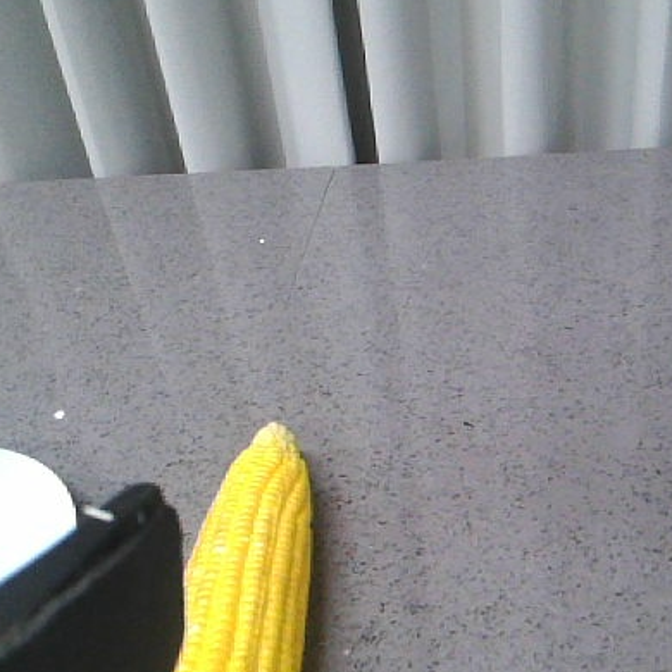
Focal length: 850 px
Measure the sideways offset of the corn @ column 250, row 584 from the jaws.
Left by 0.072 m
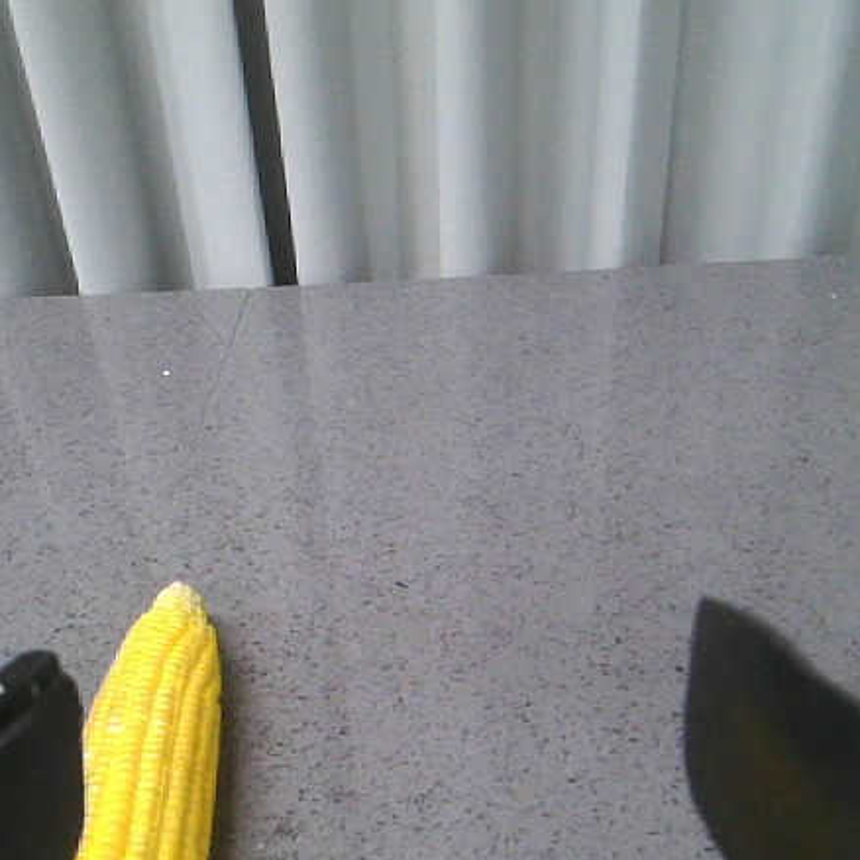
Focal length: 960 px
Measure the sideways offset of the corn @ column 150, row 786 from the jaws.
Left by 0.073 m
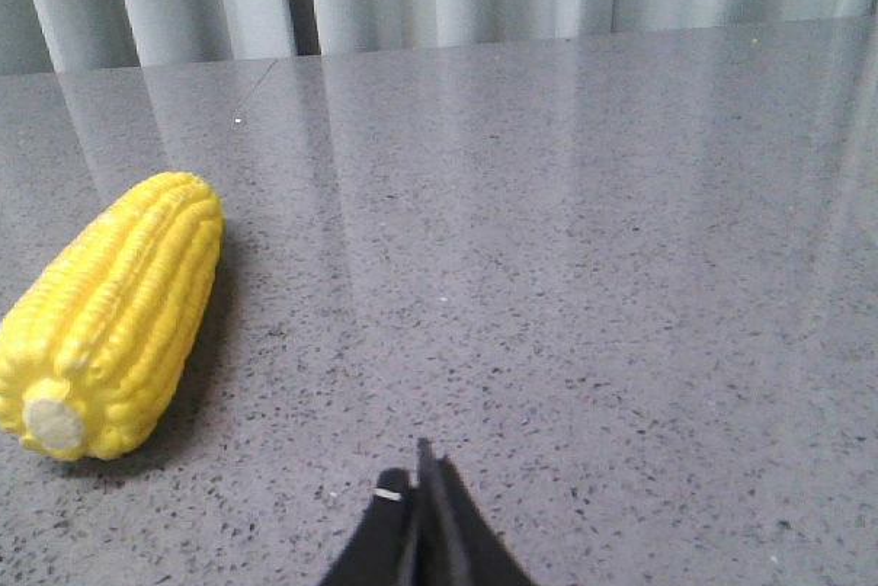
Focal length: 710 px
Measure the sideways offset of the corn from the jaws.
Left by 0.087 m
